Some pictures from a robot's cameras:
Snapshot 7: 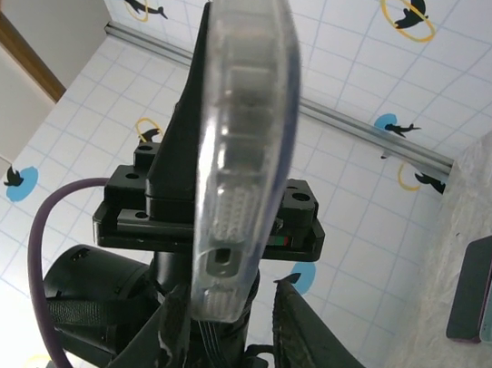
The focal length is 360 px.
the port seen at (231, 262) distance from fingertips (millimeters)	26
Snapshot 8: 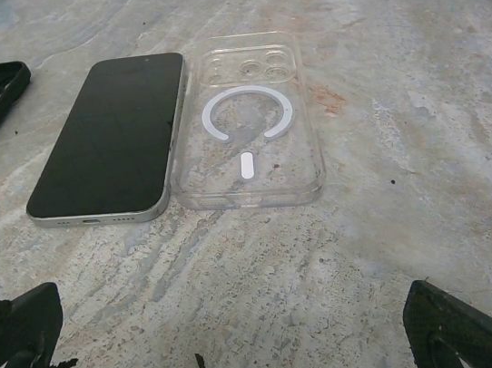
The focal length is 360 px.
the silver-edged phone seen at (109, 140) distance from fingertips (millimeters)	138
